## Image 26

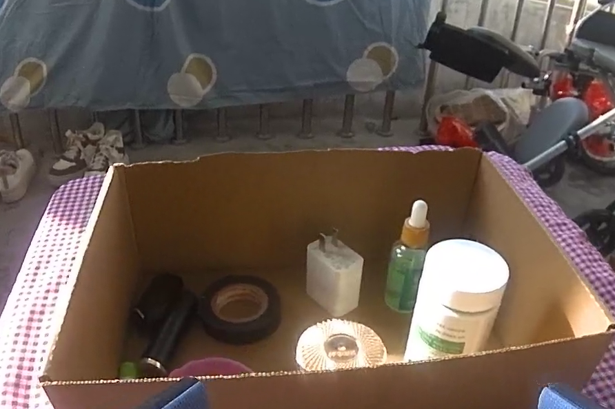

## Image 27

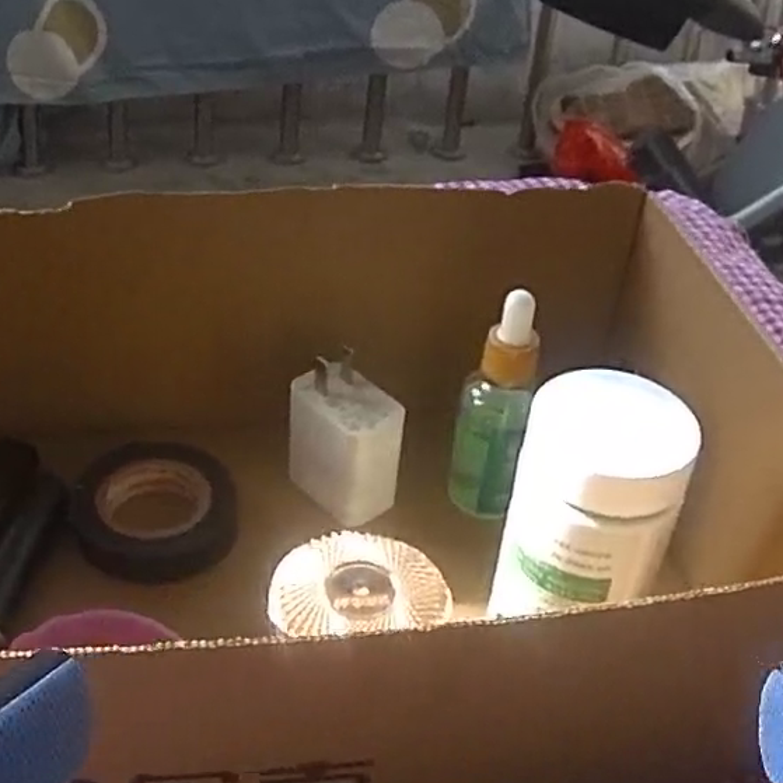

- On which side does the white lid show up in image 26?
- right
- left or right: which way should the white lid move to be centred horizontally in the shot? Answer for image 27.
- left
